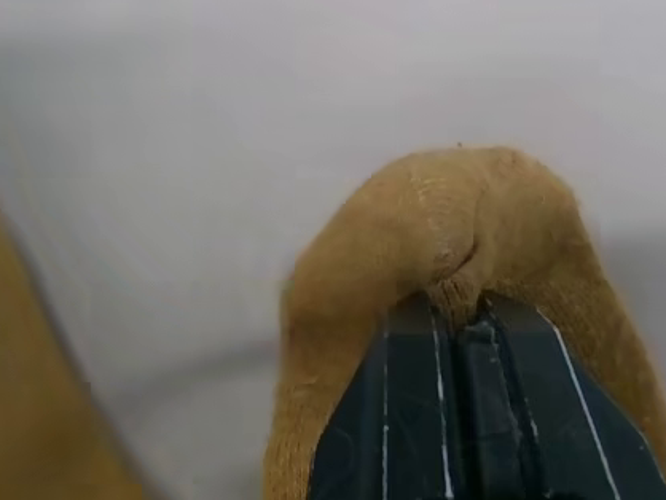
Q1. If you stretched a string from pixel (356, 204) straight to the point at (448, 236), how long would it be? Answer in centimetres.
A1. 2.0

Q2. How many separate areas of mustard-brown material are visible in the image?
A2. There are two separate areas of mustard-brown material visible.

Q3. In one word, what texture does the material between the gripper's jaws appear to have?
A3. Knitted

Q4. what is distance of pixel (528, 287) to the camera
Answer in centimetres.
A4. 10.2

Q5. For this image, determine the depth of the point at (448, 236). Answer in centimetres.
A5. 9.7

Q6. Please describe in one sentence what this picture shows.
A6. A dark gripper is pinching a fold of mustard-brown knitted fabric above a pale, greyish-white surface, with more mustard-brown material visible at the left edge.

